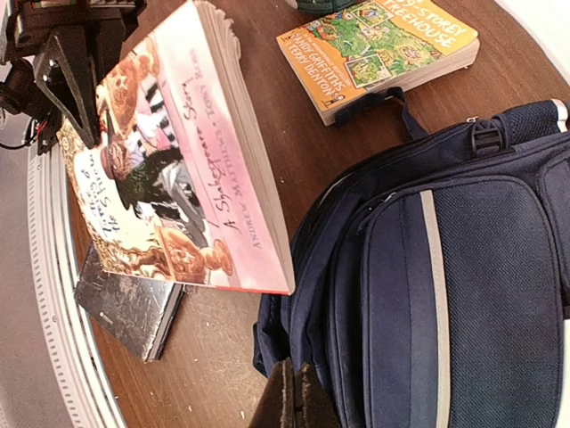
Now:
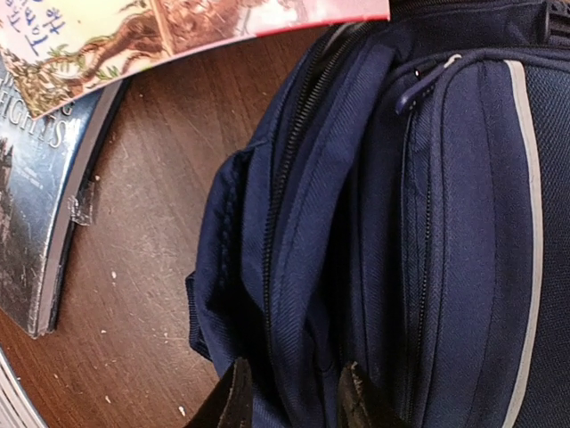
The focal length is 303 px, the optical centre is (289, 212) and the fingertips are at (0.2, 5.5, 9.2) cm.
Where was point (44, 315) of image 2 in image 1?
[155, 348]
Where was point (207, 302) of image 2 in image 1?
[263, 328]
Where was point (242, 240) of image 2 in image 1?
[281, 301]
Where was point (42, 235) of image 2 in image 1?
[162, 298]
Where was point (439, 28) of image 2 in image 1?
[394, 170]
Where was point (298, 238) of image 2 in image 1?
[300, 297]
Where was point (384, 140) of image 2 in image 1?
[349, 249]
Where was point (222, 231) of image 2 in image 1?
[271, 297]
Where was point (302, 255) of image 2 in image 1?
[302, 304]
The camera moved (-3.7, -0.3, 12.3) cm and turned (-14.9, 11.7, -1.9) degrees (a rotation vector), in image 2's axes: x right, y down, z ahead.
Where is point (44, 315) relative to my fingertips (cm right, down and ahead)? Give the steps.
Same point in image 1: (155, 348)
Lens distortion: significant, but it mostly cancels in the depth
With the camera's turn undone = (155, 348) rotated by (14.9, -11.7, 1.9) degrees = (84, 266)
Disparity in y = 266 − 315 = -49 px
Pixels from centre = 266 − 212 = 54 px
Depth = (focal length × move down − pixels from centre × move ahead) / disparity = (303 × (-0.3) − 54 × 12.3) / (-49) = (-90.9 − 664.2) / (-49) = -755.1 / (-49) = 15.4 cm
Right of the camera ≈ -17.0 cm
Down from the camera ≈ 7.2 cm
From the fingertips = (right, down, depth) − fingertips = (-17.0, 7.2, 15.4) − (0.2, 5.5, 9.2) = (-17.2, 1.7, 6.2) cm
Is that point where the fingertips would close? no
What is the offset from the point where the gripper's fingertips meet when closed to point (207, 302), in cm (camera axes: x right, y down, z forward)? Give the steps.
Same point in image 1: (263, 328)
Lens distortion: too large to triangulate
Depth by eye ≈ 10.2 cm
Right of the camera ≈ -2.9 cm
Down from the camera ≈ 3.2 cm
From the fingertips = (right, down, depth) − fingertips = (-2.9, 3.2, 10.2) − (0.2, 5.5, 9.2) = (-3.1, -2.3, 1.0) cm
Is that point where the fingertips would close? no
